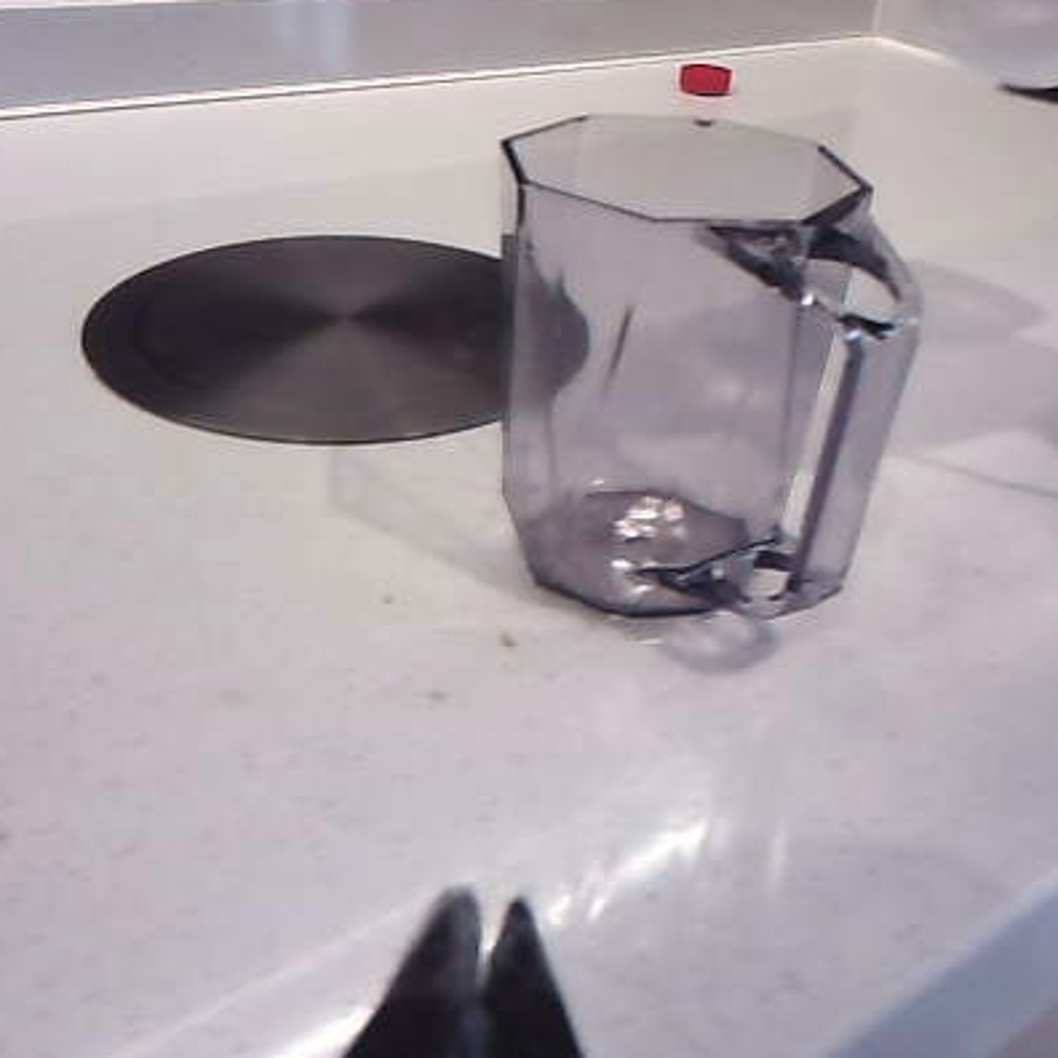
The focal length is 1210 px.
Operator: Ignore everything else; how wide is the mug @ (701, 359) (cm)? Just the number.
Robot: 8.9
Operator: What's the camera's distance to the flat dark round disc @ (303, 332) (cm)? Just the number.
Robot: 41.0
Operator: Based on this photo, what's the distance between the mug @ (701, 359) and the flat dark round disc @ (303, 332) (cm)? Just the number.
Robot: 20.2
